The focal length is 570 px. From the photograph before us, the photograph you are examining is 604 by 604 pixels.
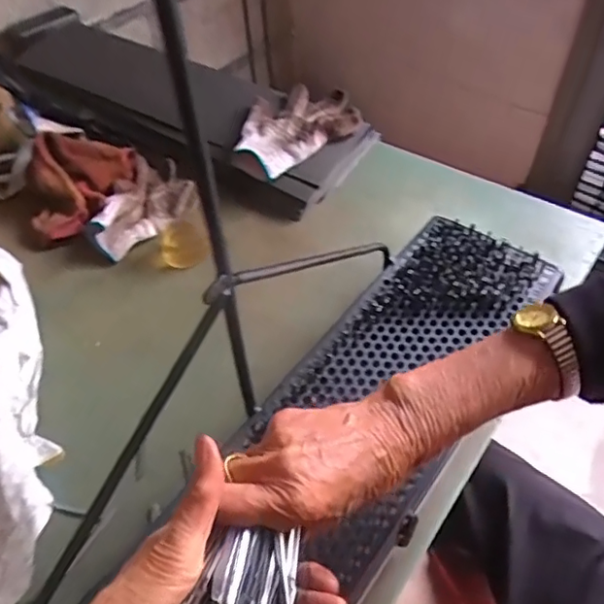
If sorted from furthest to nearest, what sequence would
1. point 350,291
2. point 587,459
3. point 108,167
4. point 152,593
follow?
point 587,459 → point 108,167 → point 350,291 → point 152,593

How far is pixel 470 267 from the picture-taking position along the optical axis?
539 mm

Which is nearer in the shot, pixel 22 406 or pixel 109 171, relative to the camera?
pixel 22 406

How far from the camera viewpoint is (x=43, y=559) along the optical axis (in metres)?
0.462

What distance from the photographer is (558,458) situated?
3.646ft

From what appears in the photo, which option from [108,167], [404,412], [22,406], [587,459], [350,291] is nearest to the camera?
[404,412]

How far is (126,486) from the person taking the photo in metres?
0.507

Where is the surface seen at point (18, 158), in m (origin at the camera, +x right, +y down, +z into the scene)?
(-0.389, -0.197, 0.779)

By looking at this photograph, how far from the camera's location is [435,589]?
0.966 m

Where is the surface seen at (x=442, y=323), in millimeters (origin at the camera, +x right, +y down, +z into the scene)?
(128, 20, 518)

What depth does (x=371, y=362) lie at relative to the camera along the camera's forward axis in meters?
0.497

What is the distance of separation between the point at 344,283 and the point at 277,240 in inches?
4.29

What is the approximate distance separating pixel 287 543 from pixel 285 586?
0.072ft

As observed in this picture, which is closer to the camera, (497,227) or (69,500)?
(69,500)

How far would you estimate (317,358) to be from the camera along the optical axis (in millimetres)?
495

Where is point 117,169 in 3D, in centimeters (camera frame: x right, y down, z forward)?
(-24.7, -17.8, 76.1)

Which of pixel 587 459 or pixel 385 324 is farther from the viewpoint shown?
pixel 587 459

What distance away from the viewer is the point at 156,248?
68.3 cm

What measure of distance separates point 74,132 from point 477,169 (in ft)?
4.476

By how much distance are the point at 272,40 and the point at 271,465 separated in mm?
1530

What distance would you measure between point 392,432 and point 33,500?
0.942 feet

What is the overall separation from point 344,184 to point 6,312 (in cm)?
44.1

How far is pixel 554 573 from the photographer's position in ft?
1.585
